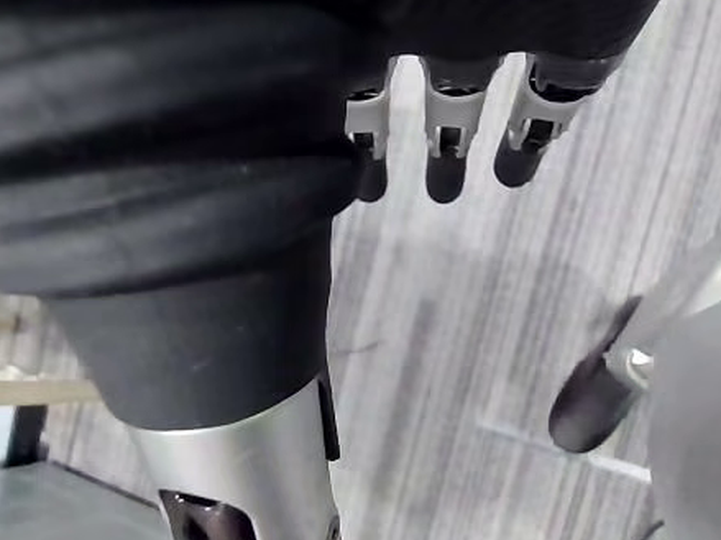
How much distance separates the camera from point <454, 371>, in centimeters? Depth: 58.5 centimeters.
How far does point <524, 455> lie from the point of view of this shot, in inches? Depth: 21.5 inches.
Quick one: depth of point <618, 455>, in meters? Point <618, 455> sits about 0.512 meters away.
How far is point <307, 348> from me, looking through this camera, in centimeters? Close to 6.7 centimeters.
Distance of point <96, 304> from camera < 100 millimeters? yes
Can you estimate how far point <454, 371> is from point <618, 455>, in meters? Roughly 0.192 meters.
